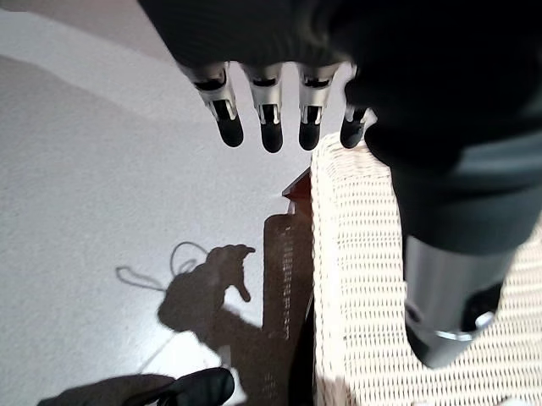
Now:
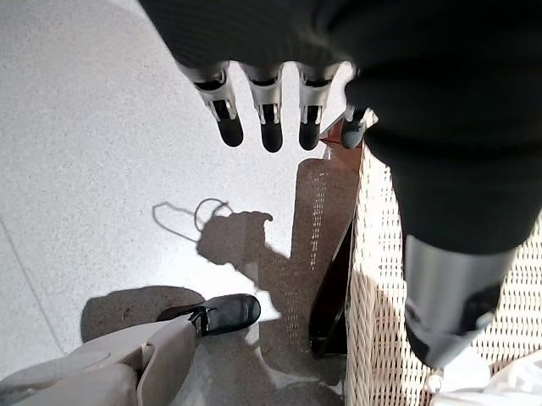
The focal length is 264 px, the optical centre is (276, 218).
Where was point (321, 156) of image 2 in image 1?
[286, 211]
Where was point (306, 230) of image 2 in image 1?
[277, 287]
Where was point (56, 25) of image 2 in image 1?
[11, 107]
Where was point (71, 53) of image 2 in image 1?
[26, 133]
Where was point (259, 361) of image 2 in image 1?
out of view
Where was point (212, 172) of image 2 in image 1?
[175, 238]
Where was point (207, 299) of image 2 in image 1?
[175, 379]
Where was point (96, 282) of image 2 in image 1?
[48, 375]
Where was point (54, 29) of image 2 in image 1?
[9, 110]
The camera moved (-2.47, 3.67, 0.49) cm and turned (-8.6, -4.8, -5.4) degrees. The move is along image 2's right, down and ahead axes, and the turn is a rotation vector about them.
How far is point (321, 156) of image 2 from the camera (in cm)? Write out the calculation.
Same point in image 1: (286, 211)
Lens distortion: small
With the camera's turn undone = (286, 211) rotated by (8.6, 4.8, 5.4) degrees = (311, 173)
Shift in y = 173 − 156 = 17 px
Pixels from centre = 173 − 218 = -45 px
Depth = (focal length × move down − pixels from centre × move ahead) ÷ shift = (264 × 3.67 − (-45) × 0.49) ÷ 17 = (968.88 − (-22.05)) ÷ 17 = 990.93 ÷ 17 = 58.3 cm
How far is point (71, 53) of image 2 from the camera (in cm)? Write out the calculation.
Same point in image 1: (26, 133)
Lens distortion: small
With the camera's turn undone = (26, 133) rotated by (8.6, 4.8, 5.4) degrees = (61, 72)
Shift in y = 72 − 53 = 19 px
Pixels from centre = 72 − 218 = -146 px
Depth = (focal length × move down − pixels from centre × move ahead) ÷ shift = (264 × 3.67 − (-146) × 0.49) ÷ 19 = (968.88 − (-71.54)) ÷ 19 = 1040.42 ÷ 19 = 54.8 cm
